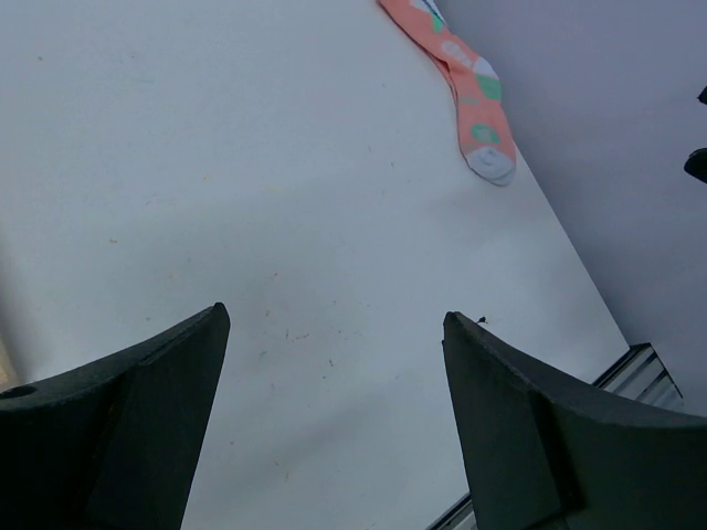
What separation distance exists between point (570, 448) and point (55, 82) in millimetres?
498

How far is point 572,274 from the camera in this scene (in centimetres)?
64.6

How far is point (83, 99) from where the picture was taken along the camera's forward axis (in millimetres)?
404

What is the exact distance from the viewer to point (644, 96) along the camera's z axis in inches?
22.71

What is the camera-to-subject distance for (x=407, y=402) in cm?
44.7

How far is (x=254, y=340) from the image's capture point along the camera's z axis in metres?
0.399

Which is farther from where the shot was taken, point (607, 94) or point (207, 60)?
point (607, 94)

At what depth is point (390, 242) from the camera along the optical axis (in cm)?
51.1

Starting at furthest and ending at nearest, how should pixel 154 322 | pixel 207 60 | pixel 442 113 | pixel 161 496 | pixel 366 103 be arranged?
pixel 442 113 → pixel 366 103 → pixel 207 60 → pixel 154 322 → pixel 161 496

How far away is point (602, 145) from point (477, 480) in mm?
673

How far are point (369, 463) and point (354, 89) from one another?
17.81 inches

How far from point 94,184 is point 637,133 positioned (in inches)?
26.54

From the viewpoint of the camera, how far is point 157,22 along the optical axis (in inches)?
18.55

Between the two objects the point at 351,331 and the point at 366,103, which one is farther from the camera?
the point at 366,103

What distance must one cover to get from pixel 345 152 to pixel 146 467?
47.3 cm

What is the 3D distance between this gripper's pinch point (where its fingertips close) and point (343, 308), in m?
0.304

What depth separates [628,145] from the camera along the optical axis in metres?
0.611

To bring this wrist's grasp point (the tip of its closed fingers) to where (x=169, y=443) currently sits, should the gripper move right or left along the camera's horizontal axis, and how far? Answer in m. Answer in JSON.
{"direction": "left", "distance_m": 0.038}

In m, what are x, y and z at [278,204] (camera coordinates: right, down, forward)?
(-0.078, -0.067, 0.461)

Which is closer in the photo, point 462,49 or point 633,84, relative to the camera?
point 633,84

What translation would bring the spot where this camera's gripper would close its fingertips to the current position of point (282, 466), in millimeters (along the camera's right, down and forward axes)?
(-54, 154, 222)

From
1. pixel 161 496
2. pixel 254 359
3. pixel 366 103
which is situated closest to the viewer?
pixel 161 496

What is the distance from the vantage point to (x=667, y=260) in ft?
2.016

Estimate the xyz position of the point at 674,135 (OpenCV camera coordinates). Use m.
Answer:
(0.426, -0.175, 0.564)

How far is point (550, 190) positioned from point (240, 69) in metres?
0.525

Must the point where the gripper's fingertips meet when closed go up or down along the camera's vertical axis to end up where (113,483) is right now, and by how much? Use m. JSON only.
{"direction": "down", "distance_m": 0.023}

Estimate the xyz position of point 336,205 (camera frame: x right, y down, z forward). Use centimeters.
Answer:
(-1.8, -7.0, 49.3)
